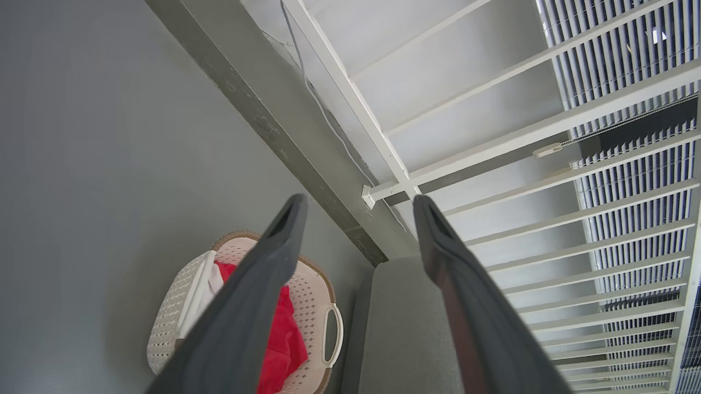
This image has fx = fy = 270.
Which is nearer to the camera, would you say: the surface at (509, 25) or the basket located at (166, 323)? the basket located at (166, 323)
Which is nearer to the camera, would you say: the surface at (251, 168) or the surface at (290, 302)? the surface at (290, 302)
Which is nearer to the camera, would you say: the surface at (613, 54) or the surface at (365, 146)? the surface at (613, 54)
Which is nearer to the camera, would you say: the surface at (516, 288) or the surface at (315, 39)? the surface at (315, 39)
how far apart the basket located at (166, 323) and the surface at (365, 146) ~35.2 inches
